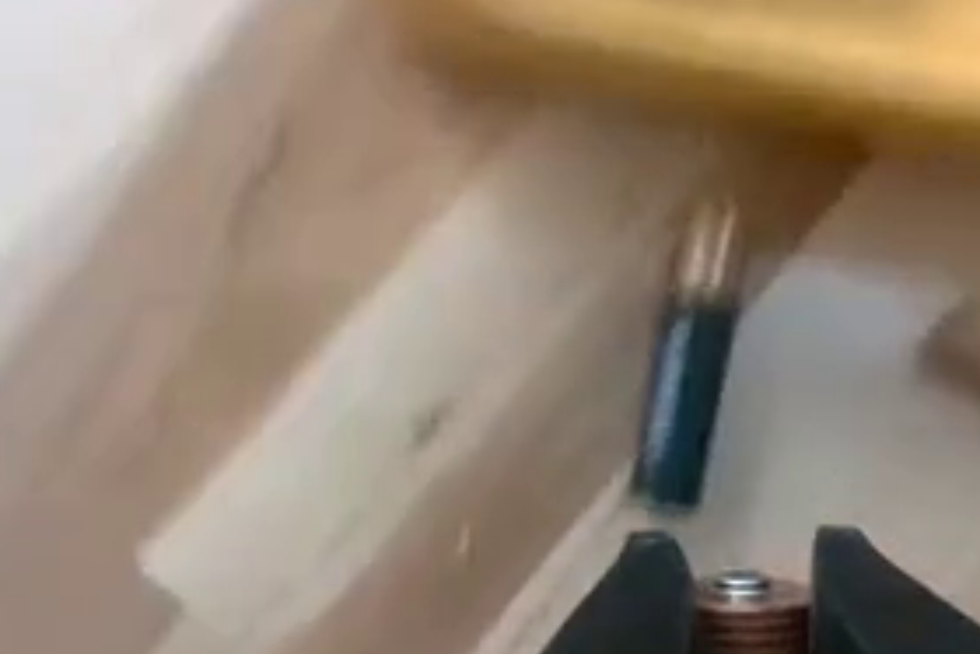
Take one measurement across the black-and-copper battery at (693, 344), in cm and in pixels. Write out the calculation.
Real size ≈ 4.6 cm
Endpoints: (665, 505), (719, 205)
Size in pixels = √((719 − 665)² + (505 − 205)²) = 305 px
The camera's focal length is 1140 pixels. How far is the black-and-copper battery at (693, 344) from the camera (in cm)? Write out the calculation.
Distance from the camera = focal length × real size / size in pixels = 1140 × 4.6 / 305 = 17.2 cm
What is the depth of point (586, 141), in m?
0.171
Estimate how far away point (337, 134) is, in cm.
16.8
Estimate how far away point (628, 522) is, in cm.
16.3
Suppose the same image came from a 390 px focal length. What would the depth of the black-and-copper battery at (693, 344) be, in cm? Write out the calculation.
Distance from the camera = focal length × real size / size in pixels = 390 × 4.6 / 305 = 5.9 cm
